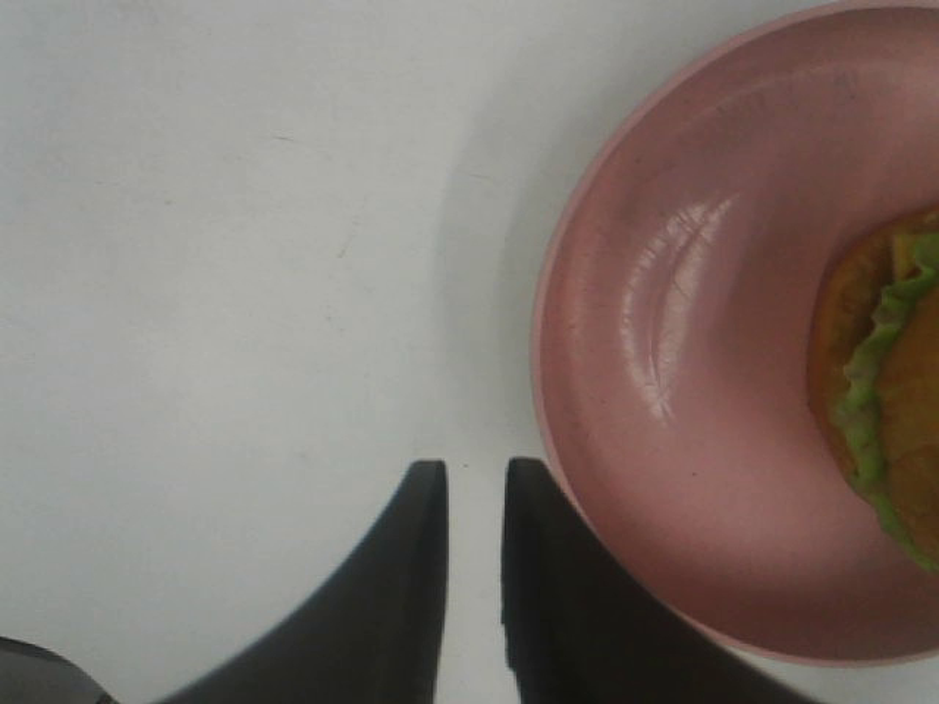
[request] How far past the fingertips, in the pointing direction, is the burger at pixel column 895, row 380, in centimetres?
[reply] About 7.1 centimetres.
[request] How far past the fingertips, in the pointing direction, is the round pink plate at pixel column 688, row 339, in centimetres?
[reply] About 13.4 centimetres.
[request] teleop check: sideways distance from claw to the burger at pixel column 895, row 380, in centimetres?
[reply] 11.2 centimetres to the right to line up with the burger at pixel column 895, row 380.
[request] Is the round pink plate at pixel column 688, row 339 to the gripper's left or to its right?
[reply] From what I can see, right.
